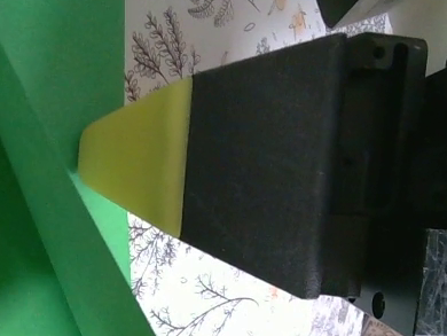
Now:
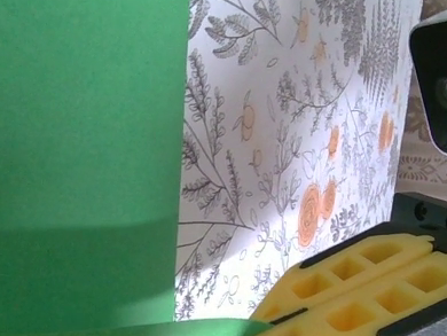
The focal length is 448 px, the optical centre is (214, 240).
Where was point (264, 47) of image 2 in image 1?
[240, 11]
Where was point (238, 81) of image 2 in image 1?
[215, 42]
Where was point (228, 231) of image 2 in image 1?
hidden
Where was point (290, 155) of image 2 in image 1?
hidden
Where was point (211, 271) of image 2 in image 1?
hidden
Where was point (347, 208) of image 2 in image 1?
hidden
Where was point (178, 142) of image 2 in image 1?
hidden
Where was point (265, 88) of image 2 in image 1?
[242, 52]
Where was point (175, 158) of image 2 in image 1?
hidden
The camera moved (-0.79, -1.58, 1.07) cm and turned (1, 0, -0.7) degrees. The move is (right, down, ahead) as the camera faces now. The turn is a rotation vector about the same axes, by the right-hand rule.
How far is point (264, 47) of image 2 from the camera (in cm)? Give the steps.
In image 1: (240, 11)
Lens distortion: small
With the camera's turn undone = (240, 11) rotated by (-1, 0, 0.7) degrees = (242, 21)
Shift in y = 21 - 47 = -26 px
Pixels from centre = 21 - 240 = -219 px
Depth = (focal length * move down - pixels from centre * move ahead) / shift = (448 * (-1.58) - (-219) * 1.07) / (-26) = (-707.84 - (-234.33)) / (-26) = -473.51 / (-26) = 18.2 cm
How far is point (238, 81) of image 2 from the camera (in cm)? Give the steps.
In image 1: (215, 42)
Lens distortion: small
With the camera's turn undone = (215, 42) rotated by (-1, 0, 0.7) degrees = (217, 51)
Shift in y = 51 - 81 = -30 px
Pixels from centre = 51 - 240 = -189 px
Depth = (focal length * move down - pixels from centre * move ahead) / shift = (448 * (-1.58) - (-189) * 1.07) / (-30) = (-707.84 - (-202.23)) / (-30) = -505.61 / (-30) = 16.9 cm
